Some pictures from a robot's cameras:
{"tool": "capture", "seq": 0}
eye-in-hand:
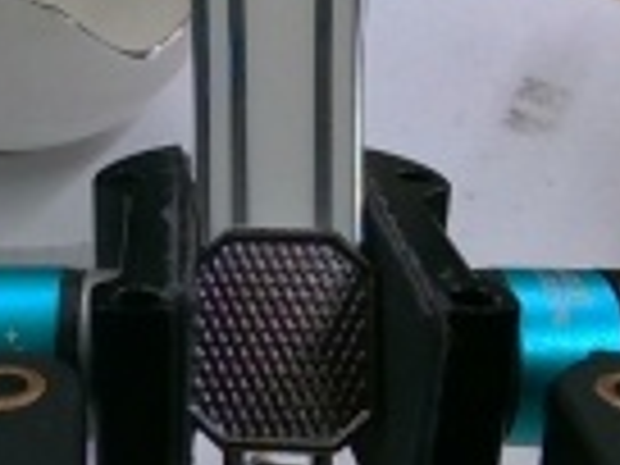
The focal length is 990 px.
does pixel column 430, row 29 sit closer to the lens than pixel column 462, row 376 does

No.

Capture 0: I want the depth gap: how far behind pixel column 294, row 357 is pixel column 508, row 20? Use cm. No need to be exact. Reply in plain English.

From the viewpoint, pixel column 508, row 20 is farther than pixel column 294, row 357 by approximately 42 cm.

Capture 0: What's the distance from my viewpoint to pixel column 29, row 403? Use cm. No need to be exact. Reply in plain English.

The camera is separated from pixel column 29, row 403 by 6 cm.

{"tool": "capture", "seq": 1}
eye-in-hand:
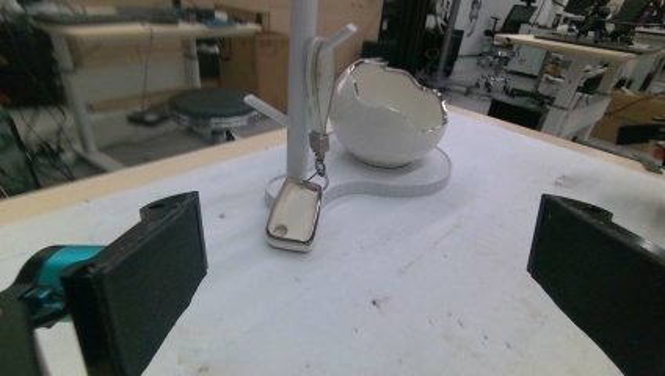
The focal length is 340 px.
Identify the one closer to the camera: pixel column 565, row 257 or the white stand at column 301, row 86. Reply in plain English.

Of pixel column 565, row 257 and the white stand at column 301, row 86, the camera is closer to pixel column 565, row 257.

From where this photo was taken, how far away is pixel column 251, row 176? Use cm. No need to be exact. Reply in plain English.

Pixel column 251, row 176 lies at roughly 37 cm from the camera.

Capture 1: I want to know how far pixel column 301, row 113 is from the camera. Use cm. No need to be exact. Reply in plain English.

The depth of pixel column 301, row 113 is 29 cm.

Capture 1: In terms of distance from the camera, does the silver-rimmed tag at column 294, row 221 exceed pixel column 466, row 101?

No.

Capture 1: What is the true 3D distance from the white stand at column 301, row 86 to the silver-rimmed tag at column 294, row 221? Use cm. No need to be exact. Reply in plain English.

Measured in 3D, the distance from the white stand at column 301, row 86 to the silver-rimmed tag at column 294, row 221 is 11 cm.

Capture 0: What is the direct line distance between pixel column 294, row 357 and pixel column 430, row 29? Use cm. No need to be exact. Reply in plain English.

The actual distance between pixel column 294, row 357 and pixel column 430, row 29 is close to 40 cm.

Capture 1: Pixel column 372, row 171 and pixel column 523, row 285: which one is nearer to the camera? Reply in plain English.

Between pixel column 372, row 171 and pixel column 523, row 285, the one more in the foreground is pixel column 523, row 285.

